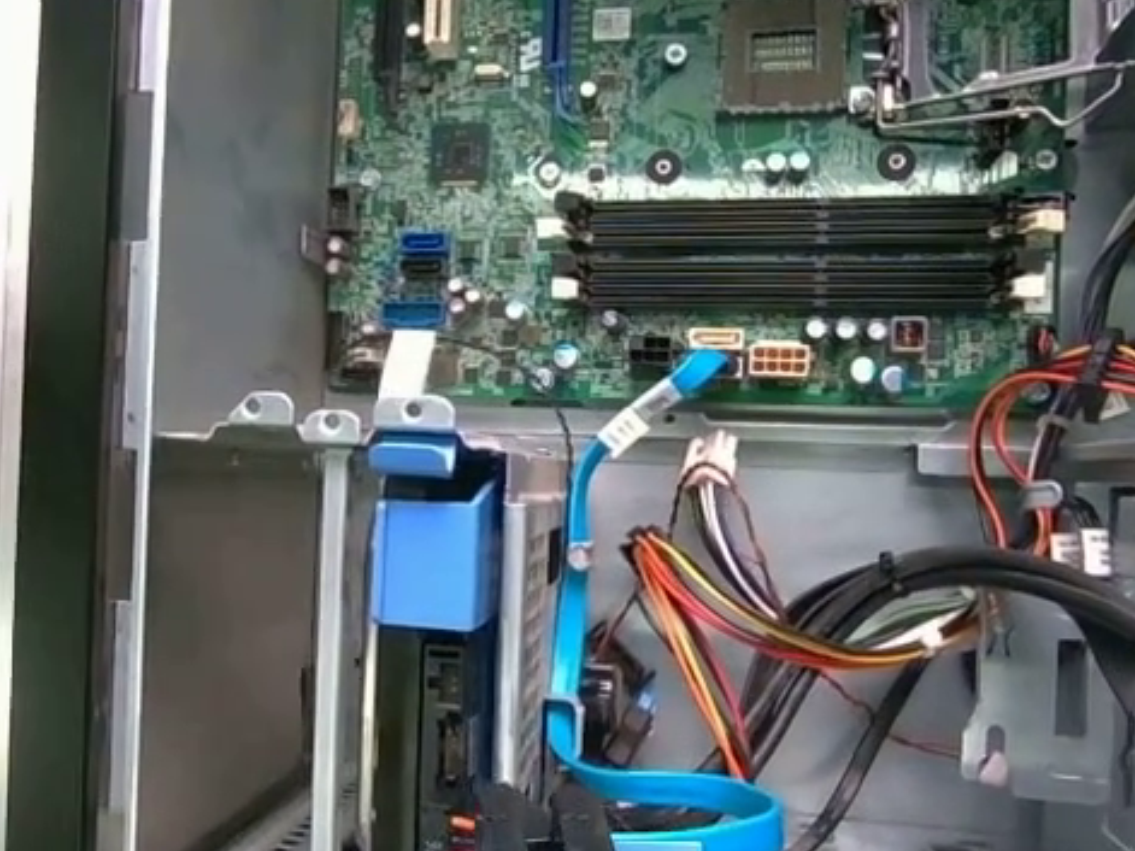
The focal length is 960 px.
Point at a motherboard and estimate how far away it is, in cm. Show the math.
Position in the image: (663, 109)
Edges: (336, 138), (1068, 138)
Span in the image = 1068 - 336 = 732 px
Physical span ~ 24.3 cm
Depth = focal length * physical span / span in the image = 960 * 24.3 / 732 = 31.9 cm
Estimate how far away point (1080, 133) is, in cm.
30.4
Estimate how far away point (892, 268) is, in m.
0.303
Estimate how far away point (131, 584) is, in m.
0.201
